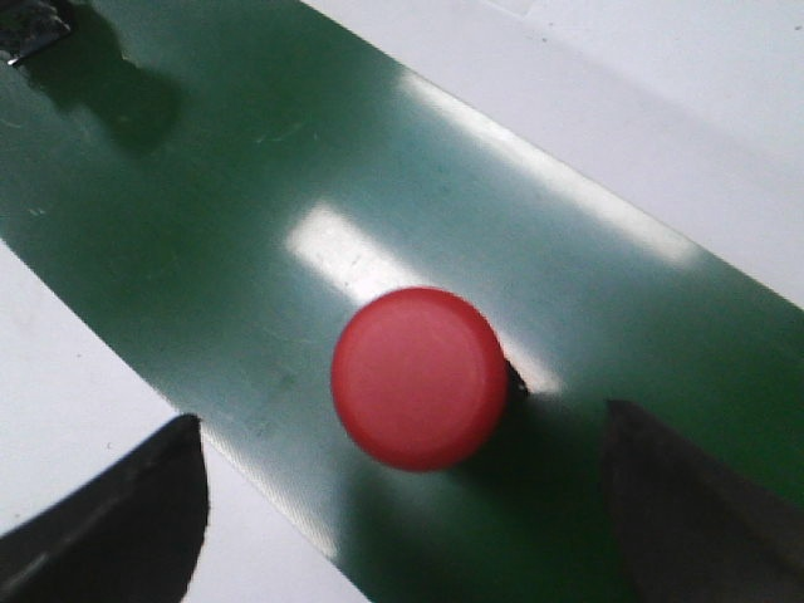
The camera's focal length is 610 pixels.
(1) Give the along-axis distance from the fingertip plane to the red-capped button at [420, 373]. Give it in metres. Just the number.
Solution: 0.005
